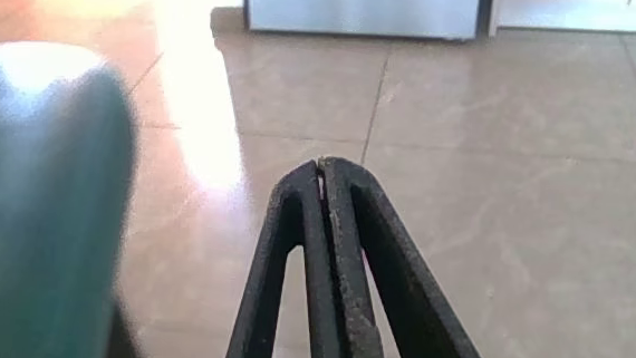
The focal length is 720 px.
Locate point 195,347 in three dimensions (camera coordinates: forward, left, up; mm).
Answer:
(1040, 182, -249)

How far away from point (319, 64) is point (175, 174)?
0.57 meters

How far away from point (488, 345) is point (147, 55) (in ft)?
4.05

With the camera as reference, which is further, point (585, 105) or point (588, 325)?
point (585, 105)

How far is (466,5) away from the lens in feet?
6.07

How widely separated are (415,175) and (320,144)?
211mm

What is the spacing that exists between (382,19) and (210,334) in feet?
3.65

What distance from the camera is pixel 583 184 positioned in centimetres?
138.5

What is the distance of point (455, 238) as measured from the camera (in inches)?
49.56

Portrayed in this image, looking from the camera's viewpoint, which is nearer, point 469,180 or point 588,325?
point 588,325

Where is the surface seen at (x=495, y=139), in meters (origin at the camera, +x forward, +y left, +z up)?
(1.520, -0.365, 0.080)

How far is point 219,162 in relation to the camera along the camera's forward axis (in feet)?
4.76

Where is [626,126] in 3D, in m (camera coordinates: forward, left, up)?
(1.549, -0.641, 0.109)

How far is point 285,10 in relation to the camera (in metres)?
1.94

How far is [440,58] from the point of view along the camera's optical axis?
185.1 centimetres

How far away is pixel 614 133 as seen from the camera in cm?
153.3

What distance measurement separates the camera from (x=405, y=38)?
1948 millimetres

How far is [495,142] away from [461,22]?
489mm

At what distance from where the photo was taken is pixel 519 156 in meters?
1.46

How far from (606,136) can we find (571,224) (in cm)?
32.3
